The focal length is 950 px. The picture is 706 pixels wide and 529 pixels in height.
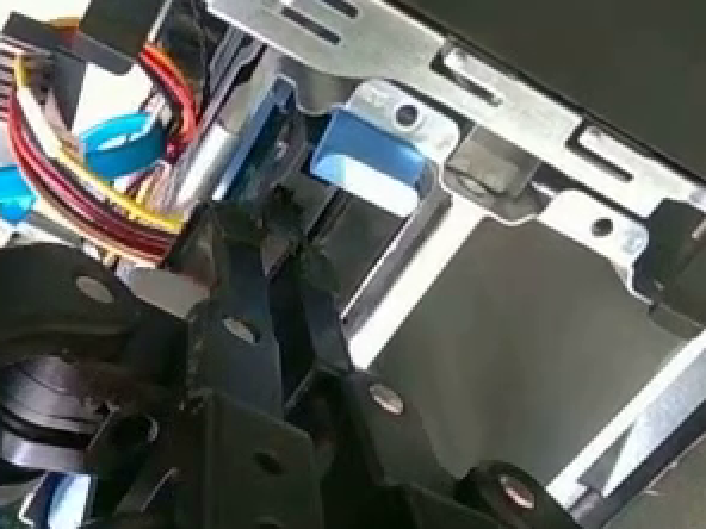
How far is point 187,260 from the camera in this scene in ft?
0.46

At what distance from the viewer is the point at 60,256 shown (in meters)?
0.11

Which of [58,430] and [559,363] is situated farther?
[559,363]

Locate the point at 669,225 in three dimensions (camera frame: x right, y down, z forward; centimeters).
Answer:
(4.6, -0.5, 15.0)

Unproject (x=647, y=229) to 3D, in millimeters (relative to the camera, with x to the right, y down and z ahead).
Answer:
(44, -5, 154)

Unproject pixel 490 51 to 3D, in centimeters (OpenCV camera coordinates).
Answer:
(1.7, -2.7, 12.5)

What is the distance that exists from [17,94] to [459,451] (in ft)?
0.48

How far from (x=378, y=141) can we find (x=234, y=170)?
0.090 ft

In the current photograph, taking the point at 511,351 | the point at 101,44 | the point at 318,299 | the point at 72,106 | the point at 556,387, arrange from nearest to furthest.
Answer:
1. the point at 101,44
2. the point at 318,299
3. the point at 72,106
4. the point at 556,387
5. the point at 511,351

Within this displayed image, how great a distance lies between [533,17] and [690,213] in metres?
0.04

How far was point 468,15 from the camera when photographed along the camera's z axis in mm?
123

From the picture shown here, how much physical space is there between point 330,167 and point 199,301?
3.1 centimetres

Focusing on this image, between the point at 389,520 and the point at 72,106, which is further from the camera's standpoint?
the point at 72,106

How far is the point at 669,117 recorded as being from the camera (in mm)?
131

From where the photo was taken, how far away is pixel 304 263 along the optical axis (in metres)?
0.15

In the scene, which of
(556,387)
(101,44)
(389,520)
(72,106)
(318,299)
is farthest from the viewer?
(556,387)

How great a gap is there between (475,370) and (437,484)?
14.8 cm

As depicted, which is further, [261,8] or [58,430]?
[261,8]

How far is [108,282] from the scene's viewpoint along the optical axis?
113 mm

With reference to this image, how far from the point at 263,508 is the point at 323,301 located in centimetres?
6.6

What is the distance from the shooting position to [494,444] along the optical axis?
0.23 metres

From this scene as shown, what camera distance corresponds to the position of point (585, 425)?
0.18 metres

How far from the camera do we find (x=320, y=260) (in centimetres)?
15.8
